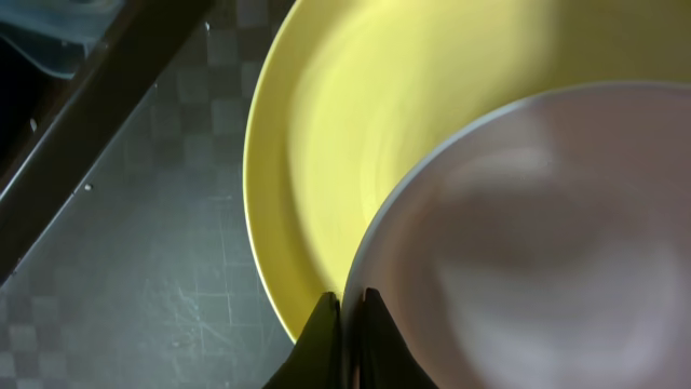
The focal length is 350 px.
Need the closer of the spot at x=73, y=168 and the pale blue bowl @ x=540, y=238 to the camera. Answer: the pale blue bowl @ x=540, y=238
Tell me the distance from the viewpoint to the spot at x=153, y=75. I need it in inches. Answer: 5.1 inches
hey which is further back, the spot at x=642, y=230 or the spot at x=102, y=255 Answer: the spot at x=102, y=255
I wonder if the spot at x=387, y=316 is further away from the camera than the spot at x=477, y=24. Answer: no
Taking 7 inches as the threshold, is the spot at x=253, y=45 beyond it from the camera? Answer: no
Roughly how far is the spot at x=253, y=45 from the pale blue bowl @ x=540, y=238 in the actual scene (inches)? Answer: 4.7 inches
